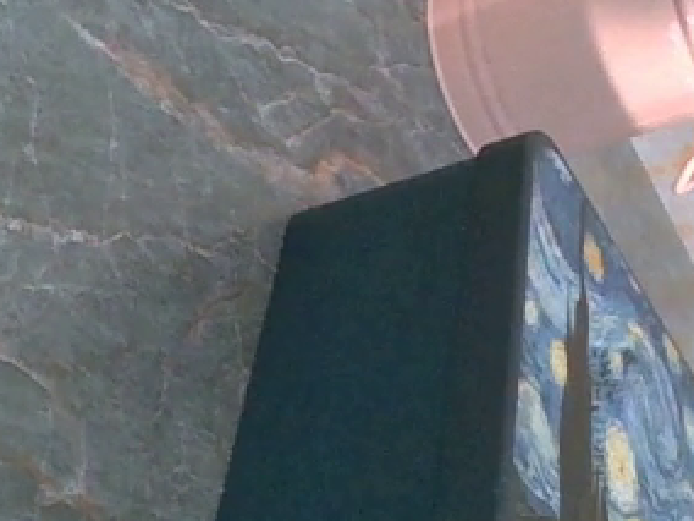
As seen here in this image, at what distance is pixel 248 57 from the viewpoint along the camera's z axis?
27.6cm

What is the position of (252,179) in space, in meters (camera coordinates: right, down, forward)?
(-0.025, -0.022, 0.263)

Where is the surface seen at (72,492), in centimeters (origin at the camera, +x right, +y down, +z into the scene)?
(-5.4, 4.6, 18.7)

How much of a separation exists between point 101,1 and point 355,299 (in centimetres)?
9.2

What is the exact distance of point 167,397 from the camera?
0.710ft

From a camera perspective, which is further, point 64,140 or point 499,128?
point 499,128

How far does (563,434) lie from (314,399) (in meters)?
0.057

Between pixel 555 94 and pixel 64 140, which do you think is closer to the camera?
pixel 64 140

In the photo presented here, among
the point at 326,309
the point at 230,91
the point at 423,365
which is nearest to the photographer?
the point at 423,365

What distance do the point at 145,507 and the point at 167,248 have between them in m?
0.061

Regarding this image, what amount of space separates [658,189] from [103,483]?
0.589 meters

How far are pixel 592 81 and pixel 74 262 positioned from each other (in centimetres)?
23.0

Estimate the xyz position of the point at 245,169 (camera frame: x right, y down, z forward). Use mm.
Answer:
(-27, -24, 262)

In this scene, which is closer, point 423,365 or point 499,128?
point 423,365

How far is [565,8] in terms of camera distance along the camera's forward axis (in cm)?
35.9

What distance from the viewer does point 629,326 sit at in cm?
26.6

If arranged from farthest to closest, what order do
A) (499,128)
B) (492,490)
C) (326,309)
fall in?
(499,128)
(326,309)
(492,490)

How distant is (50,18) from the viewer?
0.701ft

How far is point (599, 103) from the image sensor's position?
37.0cm

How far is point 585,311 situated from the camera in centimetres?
23.8

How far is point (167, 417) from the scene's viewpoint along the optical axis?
0.705ft

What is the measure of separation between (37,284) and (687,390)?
209 millimetres

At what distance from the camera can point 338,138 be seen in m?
0.308
